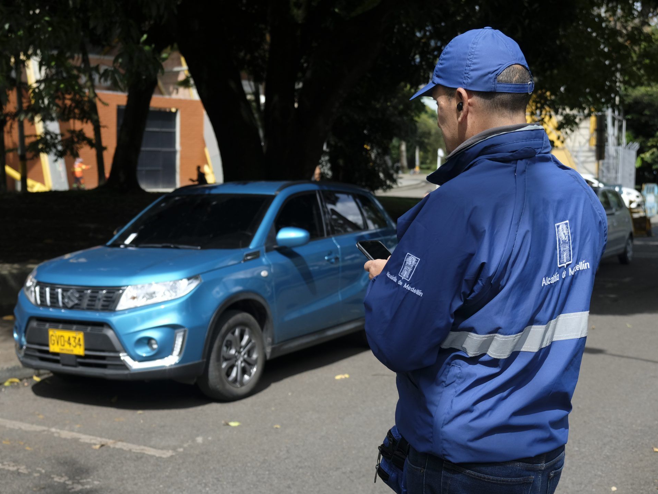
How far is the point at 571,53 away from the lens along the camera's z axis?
18.3m

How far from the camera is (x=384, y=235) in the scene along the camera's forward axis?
27.8 ft

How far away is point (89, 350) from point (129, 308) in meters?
0.44

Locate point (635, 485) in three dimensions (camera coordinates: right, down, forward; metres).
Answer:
(1.74, 1.35, 4.89)

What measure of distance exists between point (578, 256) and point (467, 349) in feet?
1.26

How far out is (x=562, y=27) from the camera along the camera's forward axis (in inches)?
603

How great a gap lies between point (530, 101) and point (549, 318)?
2301 centimetres

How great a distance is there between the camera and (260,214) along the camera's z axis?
7236 millimetres

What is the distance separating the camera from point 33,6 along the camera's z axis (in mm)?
8530

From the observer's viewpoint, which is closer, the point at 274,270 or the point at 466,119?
the point at 466,119

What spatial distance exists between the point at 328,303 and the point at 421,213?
557cm

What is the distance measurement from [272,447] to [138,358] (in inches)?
50.6

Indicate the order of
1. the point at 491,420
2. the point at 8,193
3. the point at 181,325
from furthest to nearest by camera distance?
the point at 8,193 → the point at 181,325 → the point at 491,420

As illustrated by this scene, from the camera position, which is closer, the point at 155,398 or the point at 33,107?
the point at 155,398

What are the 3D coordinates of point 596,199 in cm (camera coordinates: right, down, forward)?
(70, -12, 224)

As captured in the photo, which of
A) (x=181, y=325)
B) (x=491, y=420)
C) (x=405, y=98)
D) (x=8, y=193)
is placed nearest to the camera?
(x=491, y=420)

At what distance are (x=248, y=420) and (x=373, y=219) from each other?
120 inches

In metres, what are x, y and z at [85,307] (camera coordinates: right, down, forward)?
(-1.81, 0.45, 6.23)

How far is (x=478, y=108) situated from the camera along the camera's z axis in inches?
81.7

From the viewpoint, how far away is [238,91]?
13.2 m

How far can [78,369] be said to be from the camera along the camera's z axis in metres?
6.20

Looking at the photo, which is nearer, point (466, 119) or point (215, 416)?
point (466, 119)

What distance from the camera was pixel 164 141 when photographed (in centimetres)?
4228
